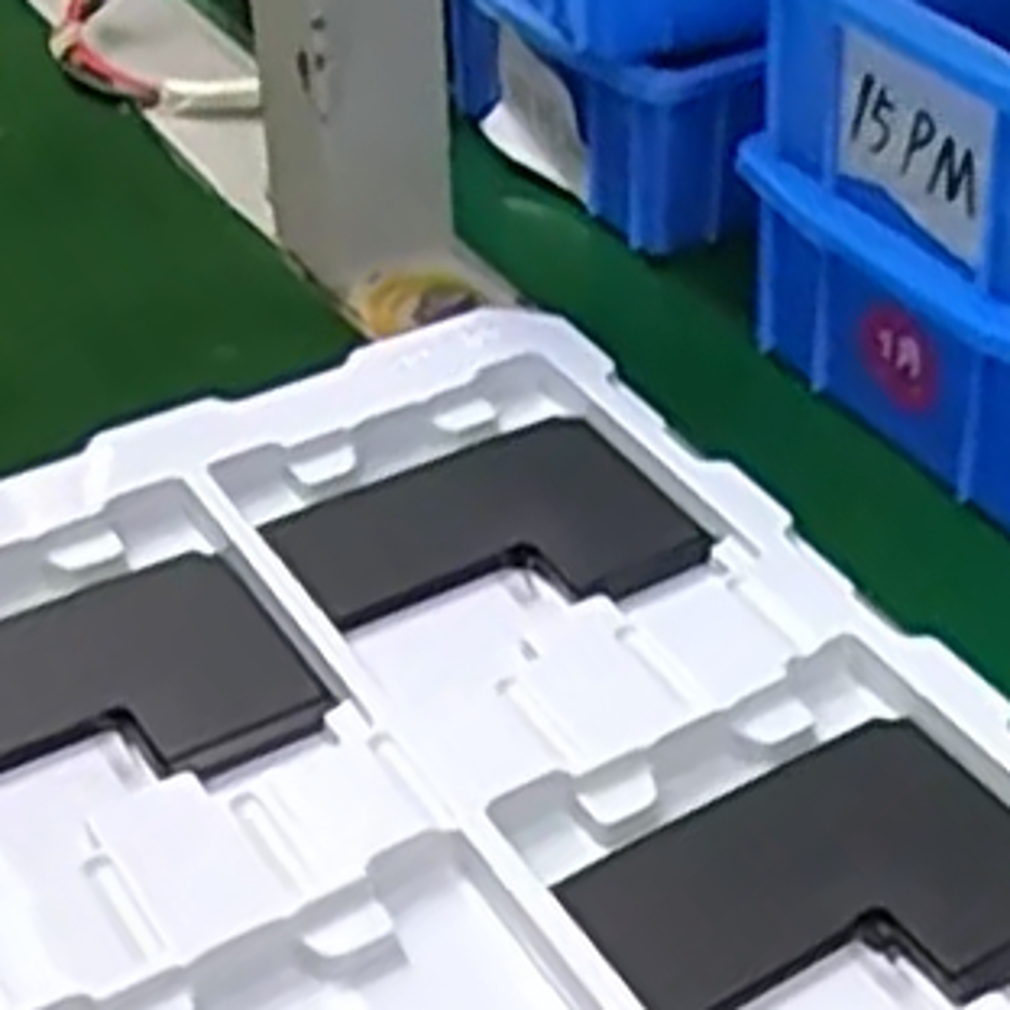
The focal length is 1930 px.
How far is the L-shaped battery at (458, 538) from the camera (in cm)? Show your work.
Edges: (264, 532), (712, 540)
True size ≈ 10.6 cm
Size in pixels = sqrt((712 - 264)^2 + (540 - 532)^2) = 448 px
Depth = focal length * true size / size in pixels = 1930 * 10.6 / 448 = 45.7 cm
